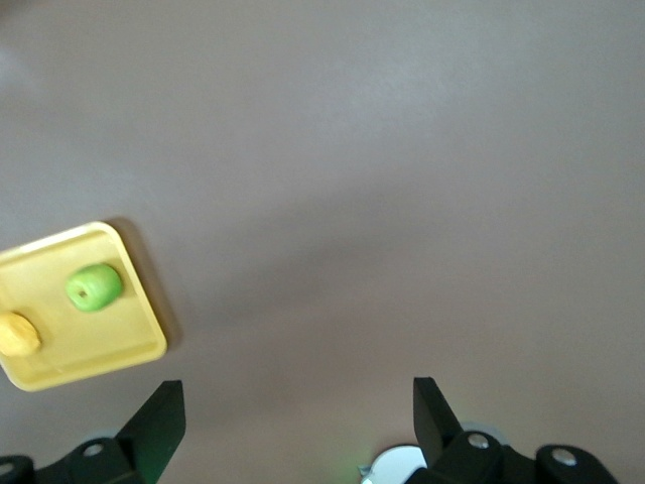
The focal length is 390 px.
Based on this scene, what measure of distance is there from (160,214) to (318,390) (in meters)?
0.427

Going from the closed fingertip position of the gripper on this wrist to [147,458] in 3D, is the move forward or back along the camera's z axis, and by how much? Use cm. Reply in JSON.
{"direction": "back", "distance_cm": 4.5}

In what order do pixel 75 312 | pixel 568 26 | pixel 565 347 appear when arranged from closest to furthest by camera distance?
pixel 568 26 → pixel 565 347 → pixel 75 312

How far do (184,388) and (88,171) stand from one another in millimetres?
434

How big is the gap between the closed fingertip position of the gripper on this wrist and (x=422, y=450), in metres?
0.055

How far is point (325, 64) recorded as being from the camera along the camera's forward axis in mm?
578

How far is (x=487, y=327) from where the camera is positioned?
2.197 feet

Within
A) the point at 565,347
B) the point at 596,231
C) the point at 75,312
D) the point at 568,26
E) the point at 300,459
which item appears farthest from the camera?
the point at 300,459

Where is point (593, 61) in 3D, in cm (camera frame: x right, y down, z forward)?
(38.1, -25.9, 54.9)

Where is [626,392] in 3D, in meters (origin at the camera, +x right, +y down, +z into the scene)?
(0.532, 0.263, 0.682)

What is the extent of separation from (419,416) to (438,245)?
52.2cm

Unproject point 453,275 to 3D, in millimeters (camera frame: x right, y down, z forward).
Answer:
(214, 54, 650)

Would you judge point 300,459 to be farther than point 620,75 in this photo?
Yes

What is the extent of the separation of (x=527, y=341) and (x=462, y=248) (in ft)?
0.683

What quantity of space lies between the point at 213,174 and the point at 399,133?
1.000ft

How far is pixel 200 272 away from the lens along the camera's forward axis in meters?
0.685

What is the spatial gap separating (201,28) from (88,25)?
177 millimetres

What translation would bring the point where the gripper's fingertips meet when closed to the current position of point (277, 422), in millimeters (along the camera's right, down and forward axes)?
(-81, 290, 593)

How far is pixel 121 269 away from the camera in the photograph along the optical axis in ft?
2.259

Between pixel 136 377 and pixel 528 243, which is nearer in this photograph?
pixel 528 243

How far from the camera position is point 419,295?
0.664 m

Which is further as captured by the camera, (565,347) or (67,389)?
(67,389)

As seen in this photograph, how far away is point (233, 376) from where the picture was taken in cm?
73.7

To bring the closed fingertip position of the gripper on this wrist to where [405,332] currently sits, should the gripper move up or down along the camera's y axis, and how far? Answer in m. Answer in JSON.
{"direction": "down", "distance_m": 0.096}

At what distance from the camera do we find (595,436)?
71.0cm

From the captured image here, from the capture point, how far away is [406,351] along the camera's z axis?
2.277ft

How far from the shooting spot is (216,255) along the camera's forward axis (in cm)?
67.4
